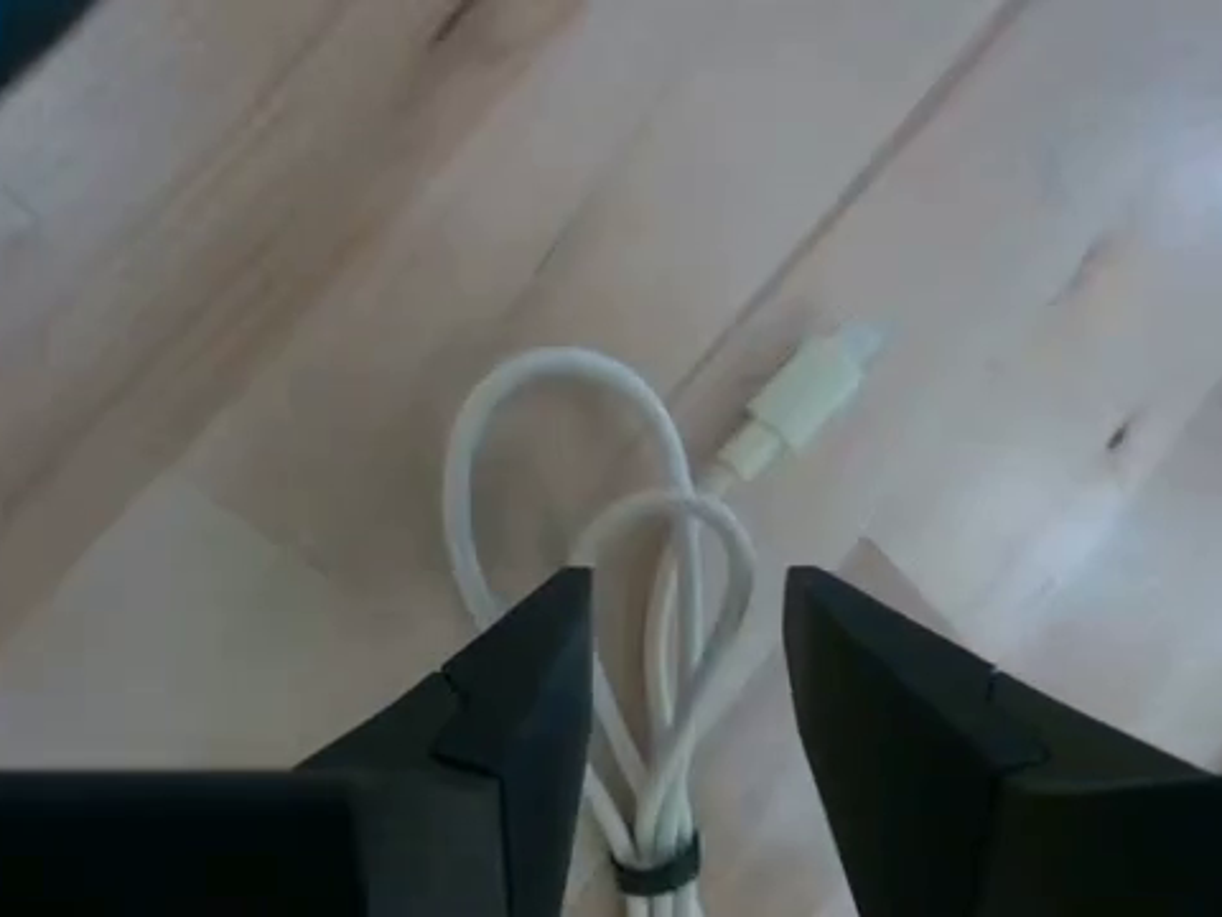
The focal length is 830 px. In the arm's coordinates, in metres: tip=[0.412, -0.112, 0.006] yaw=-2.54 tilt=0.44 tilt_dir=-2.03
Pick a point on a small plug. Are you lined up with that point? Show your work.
Small plug: pixel (815, 393)
Where the gripper would land: (660, 588)
Gap right in the picture ~ 0.027 m
Gap up in the picture ~ 0.027 m
Picture right, in the arm's axes = (cos(yaw), sin(yaw)) = (cos(-2.54), sin(-2.54)) = (-0.824, -0.566)
Picture up, in the arm's axes = (-sin(yaw), cos(yaw)) = (0.566, -0.824)
Move = gap right * picture right + gap up * picture up = 0.027 * (-0.824, -0.566) + 0.027 * (0.566, -0.824) = (-0.007, -0.038) m
Goal = tip + move = (0.412, -0.112) + (-0.007, -0.038) = (0.405, -0.150) m
Length of the move = sqrt((-0.007)**2 + (-0.038)**2) = 0.039 m
Lined up (within 0.02 m)? 0.039 >= 0.02, so no
